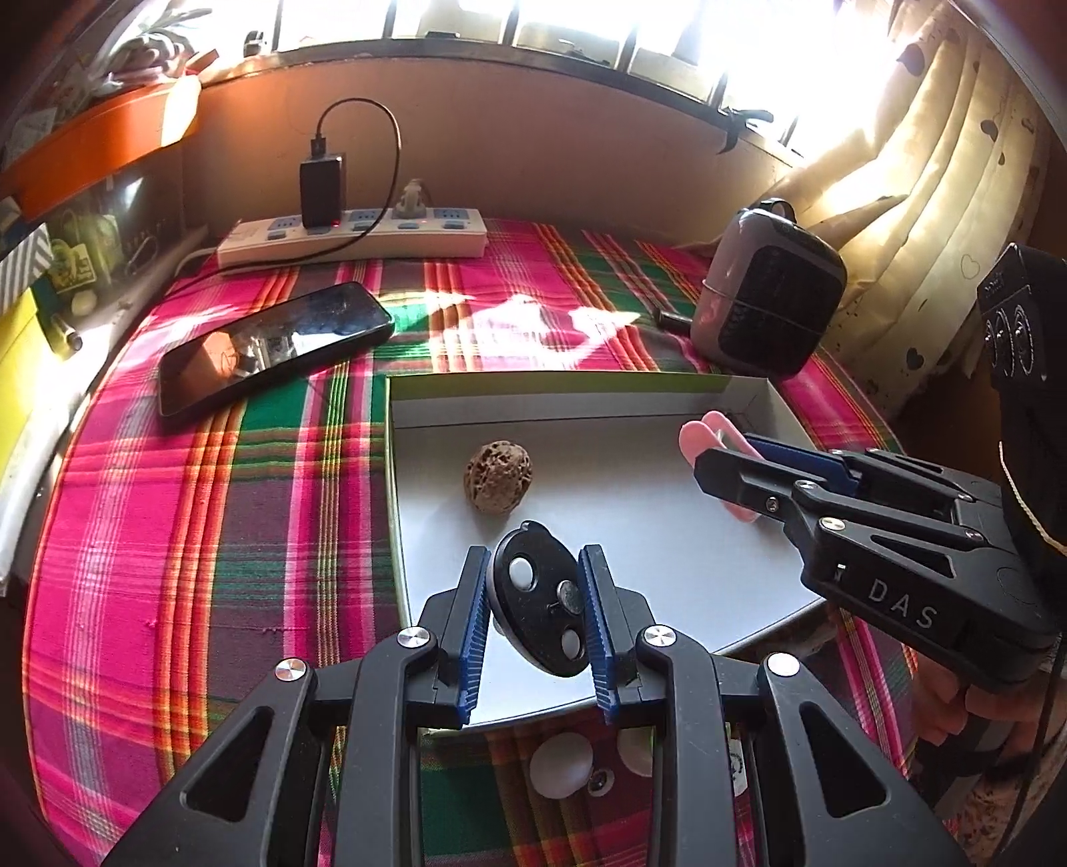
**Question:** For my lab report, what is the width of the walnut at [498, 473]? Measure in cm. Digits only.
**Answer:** 2.8

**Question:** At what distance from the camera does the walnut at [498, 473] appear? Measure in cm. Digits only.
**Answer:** 16.3

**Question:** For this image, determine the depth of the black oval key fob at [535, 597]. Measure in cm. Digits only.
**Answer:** 10.6

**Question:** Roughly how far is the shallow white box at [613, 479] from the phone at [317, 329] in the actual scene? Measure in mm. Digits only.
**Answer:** 198

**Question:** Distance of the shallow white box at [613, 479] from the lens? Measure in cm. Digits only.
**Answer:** 20.8

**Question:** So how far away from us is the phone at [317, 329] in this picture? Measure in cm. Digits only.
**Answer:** 22.2

